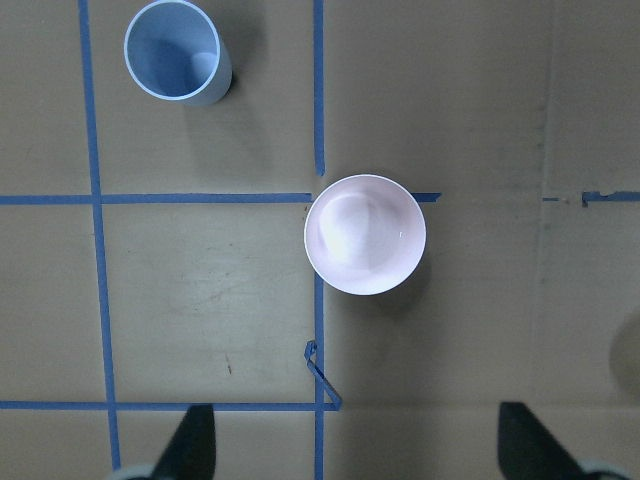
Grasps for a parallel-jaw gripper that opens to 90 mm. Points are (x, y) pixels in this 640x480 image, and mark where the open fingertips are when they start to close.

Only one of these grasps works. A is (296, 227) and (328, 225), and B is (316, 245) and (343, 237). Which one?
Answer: A

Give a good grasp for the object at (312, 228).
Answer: [[374, 225], [423, 200]]

